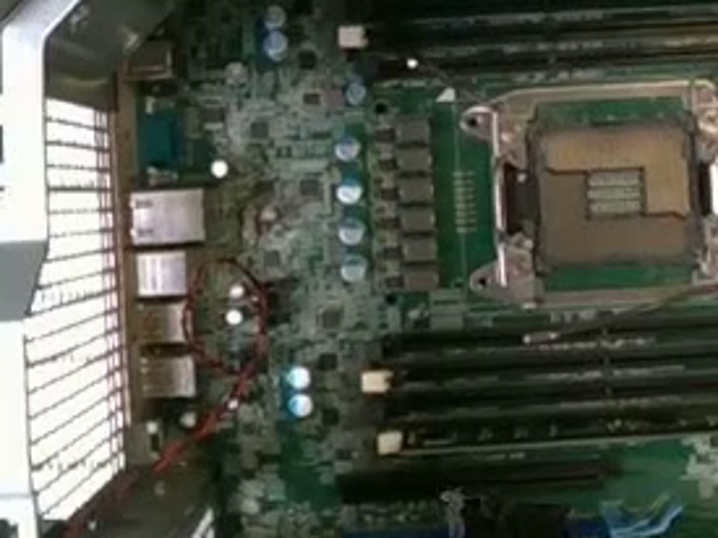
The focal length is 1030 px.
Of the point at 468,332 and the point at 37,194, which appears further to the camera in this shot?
the point at 468,332

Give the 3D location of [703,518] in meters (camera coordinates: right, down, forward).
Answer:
(0.121, 0.087, 0.363)

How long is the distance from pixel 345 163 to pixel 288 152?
2.0 cm

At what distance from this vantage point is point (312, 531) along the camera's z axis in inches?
14.50

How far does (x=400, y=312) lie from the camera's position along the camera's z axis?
1.183 ft

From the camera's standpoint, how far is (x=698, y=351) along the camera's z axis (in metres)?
0.353

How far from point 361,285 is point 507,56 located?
0.095 metres

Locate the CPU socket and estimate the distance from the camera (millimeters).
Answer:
(614, 194), 354 millimeters

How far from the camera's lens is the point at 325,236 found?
36.0cm

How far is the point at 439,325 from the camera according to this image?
0.360 meters

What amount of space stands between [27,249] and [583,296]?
0.198m

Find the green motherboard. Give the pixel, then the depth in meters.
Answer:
[638,40], 0.348 meters

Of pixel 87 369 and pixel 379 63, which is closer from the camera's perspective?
pixel 87 369

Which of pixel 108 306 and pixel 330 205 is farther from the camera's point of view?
pixel 330 205

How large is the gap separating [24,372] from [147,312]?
135 millimetres

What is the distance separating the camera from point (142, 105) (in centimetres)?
35.9

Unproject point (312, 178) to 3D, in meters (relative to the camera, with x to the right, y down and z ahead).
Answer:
(-0.016, -0.032, 0.359)

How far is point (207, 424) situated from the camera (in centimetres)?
36.4

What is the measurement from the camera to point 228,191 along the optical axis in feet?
1.183
